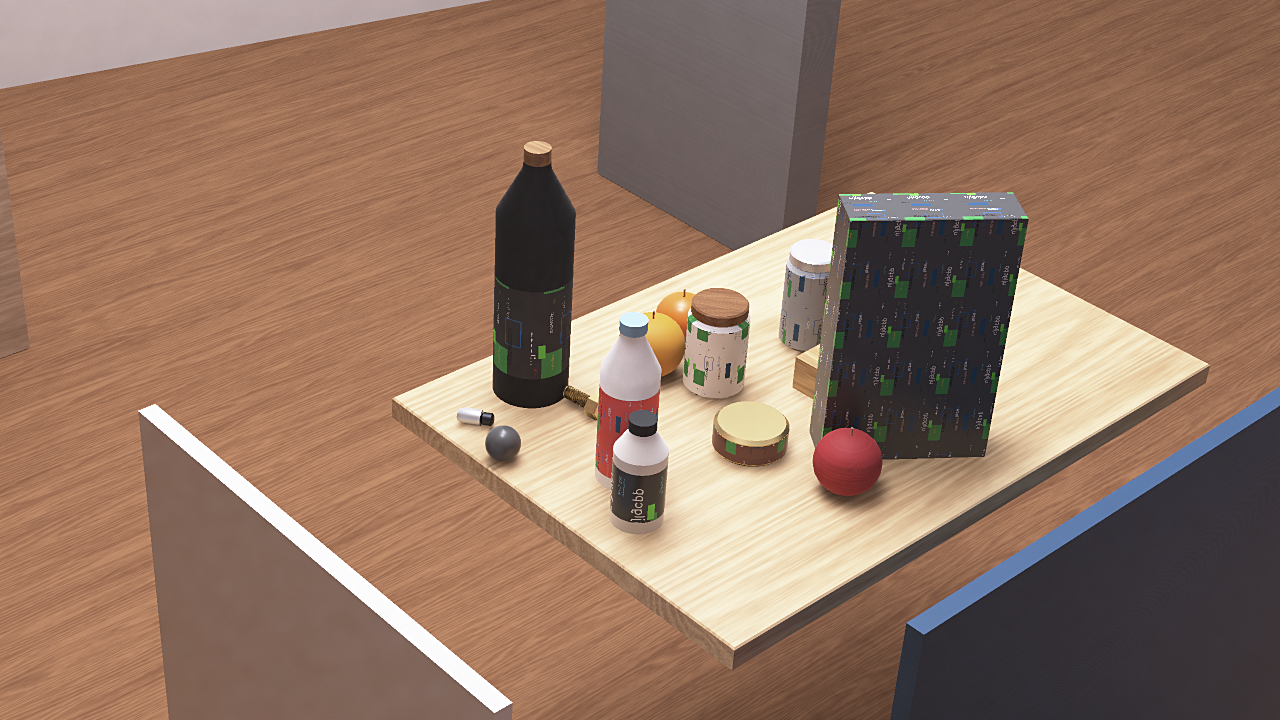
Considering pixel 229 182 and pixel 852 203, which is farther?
pixel 229 182

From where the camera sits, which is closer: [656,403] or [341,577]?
[341,577]

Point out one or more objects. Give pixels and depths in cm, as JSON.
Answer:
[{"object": "bolt", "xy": [583, 401], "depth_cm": 226.7}]

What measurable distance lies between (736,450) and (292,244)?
1.88 m

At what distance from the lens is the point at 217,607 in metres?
2.06

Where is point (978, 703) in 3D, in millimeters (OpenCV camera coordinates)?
(316, 321, 1860)

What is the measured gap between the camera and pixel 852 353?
2.15m

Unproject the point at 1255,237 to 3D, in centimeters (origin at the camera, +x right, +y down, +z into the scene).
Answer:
(127.3, -25.3, 412.0)

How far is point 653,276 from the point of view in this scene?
12.635 ft

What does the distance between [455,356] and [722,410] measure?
1410 millimetres

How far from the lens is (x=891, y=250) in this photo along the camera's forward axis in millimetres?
2079

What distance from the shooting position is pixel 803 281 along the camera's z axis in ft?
7.71

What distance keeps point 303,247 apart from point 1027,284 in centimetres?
173.8

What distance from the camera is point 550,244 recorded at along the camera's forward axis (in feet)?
7.10

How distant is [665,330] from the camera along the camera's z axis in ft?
7.56

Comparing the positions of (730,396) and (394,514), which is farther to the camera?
(394,514)

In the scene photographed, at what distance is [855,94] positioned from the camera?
4.59m

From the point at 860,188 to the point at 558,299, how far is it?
2091mm
